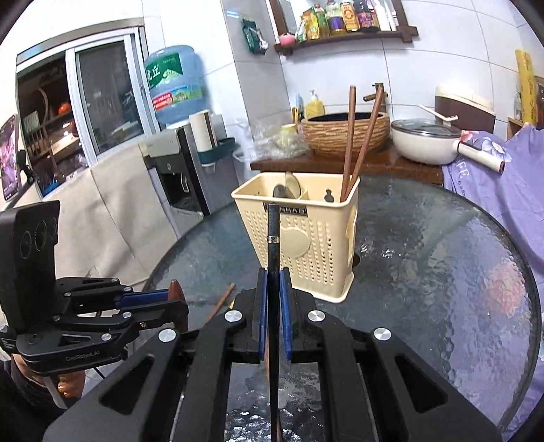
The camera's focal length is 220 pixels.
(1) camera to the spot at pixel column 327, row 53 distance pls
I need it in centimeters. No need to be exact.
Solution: I'd estimate 85cm.
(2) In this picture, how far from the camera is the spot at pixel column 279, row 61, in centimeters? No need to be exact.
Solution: That's 99cm.
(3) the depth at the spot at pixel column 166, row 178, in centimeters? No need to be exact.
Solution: Close to 103cm.
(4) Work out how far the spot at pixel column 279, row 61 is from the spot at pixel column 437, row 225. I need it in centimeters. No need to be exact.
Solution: Roughly 118cm in a straight line.
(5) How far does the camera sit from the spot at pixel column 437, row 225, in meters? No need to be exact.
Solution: Roughly 0.34m from the viewpoint.
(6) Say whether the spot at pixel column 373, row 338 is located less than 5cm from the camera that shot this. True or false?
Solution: False.
